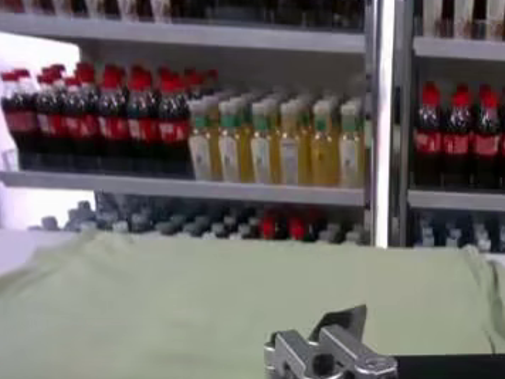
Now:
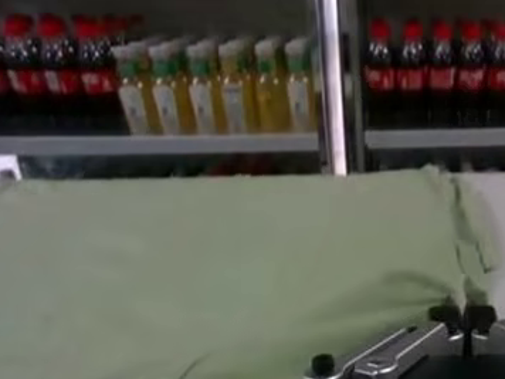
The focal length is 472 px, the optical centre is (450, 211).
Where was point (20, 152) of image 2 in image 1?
[98, 189]
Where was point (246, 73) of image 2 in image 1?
[302, 129]
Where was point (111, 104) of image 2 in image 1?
[182, 151]
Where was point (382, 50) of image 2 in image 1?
[431, 115]
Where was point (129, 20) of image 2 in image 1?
[206, 75]
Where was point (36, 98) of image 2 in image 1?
[119, 143]
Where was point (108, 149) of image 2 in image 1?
[173, 192]
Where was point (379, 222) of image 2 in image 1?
[416, 302]
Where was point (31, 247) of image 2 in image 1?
[104, 303]
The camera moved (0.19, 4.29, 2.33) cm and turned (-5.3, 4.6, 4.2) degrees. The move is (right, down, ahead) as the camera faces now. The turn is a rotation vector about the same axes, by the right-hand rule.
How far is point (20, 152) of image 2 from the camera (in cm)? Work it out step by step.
Same point in image 1: (98, 189)
Lens distortion: too large to triangulate
Depth by eye ≈ 103.6 cm
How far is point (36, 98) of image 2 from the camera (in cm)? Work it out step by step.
Same point in image 1: (119, 143)
Lens distortion: too large to triangulate
Depth by eye ≈ 101.7 cm
